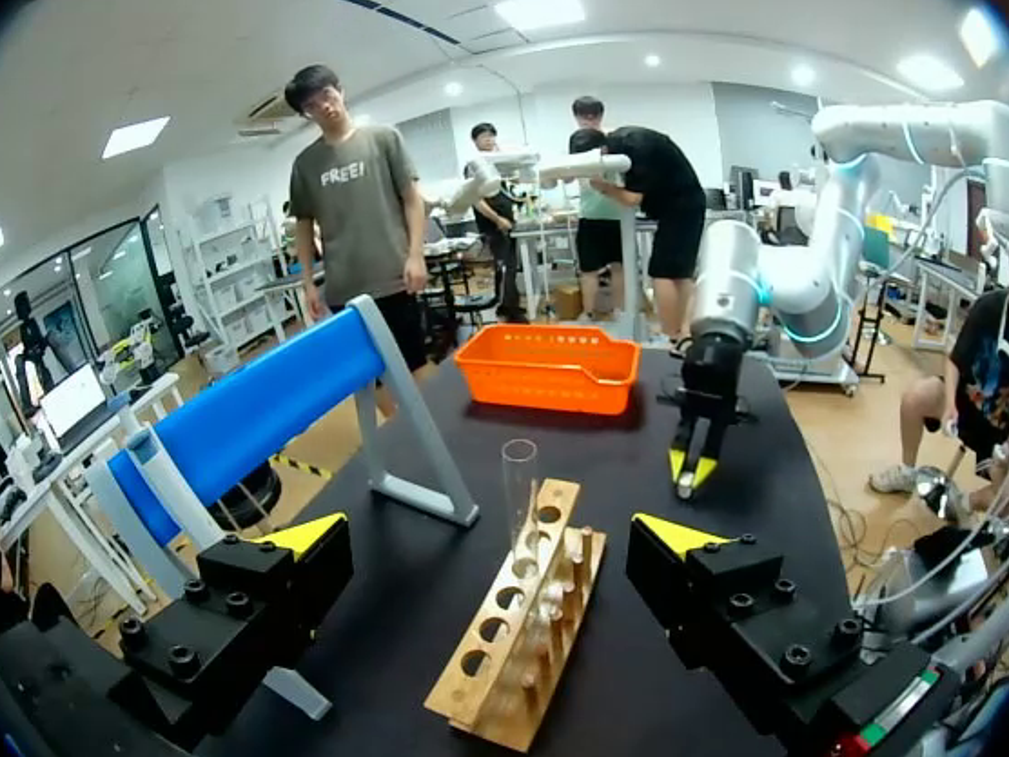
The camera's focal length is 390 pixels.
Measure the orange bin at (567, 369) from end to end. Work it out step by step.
Physical size ≈ 32.4 cm
Opposite edges: (456, 357), (636, 374)
Size in the image = √((636 - 456)² + (374 - 357)²) = 181 px
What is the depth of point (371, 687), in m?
0.259
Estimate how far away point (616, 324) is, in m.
2.555
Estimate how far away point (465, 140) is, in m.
4.834
